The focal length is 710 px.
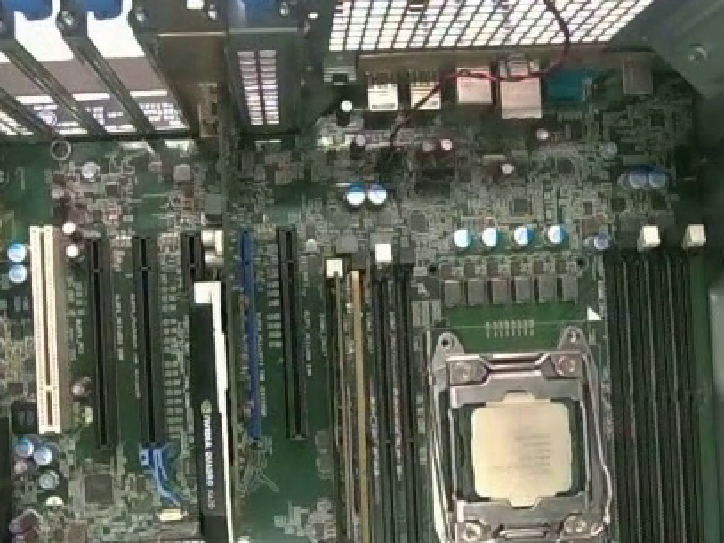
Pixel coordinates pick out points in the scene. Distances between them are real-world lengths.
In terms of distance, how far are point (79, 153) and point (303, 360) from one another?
133 mm

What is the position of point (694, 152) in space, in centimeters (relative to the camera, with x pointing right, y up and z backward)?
(14.8, 5.3, -32.6)

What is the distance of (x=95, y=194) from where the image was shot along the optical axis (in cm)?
30.2

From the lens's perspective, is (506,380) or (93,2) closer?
(93,2)

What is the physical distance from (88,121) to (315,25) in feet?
0.331

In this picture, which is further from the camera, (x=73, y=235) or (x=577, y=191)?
(x=577, y=191)

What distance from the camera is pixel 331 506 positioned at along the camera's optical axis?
0.990 ft

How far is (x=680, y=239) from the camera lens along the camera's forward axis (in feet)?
1.010

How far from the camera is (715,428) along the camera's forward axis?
320 millimetres

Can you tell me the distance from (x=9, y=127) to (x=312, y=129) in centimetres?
12.5

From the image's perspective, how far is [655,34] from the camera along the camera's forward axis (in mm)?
274

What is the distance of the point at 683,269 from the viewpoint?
31.9 centimetres

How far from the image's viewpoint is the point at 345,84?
0.296 m

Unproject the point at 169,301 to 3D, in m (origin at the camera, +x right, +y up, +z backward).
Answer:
(-0.083, -0.013, -0.300)

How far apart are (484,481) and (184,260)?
0.521 feet

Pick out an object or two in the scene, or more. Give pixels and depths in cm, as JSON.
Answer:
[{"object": "CPU socket", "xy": [522, 449], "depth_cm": 30.4}]

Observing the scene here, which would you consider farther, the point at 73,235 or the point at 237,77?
the point at 73,235

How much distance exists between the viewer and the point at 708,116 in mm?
318
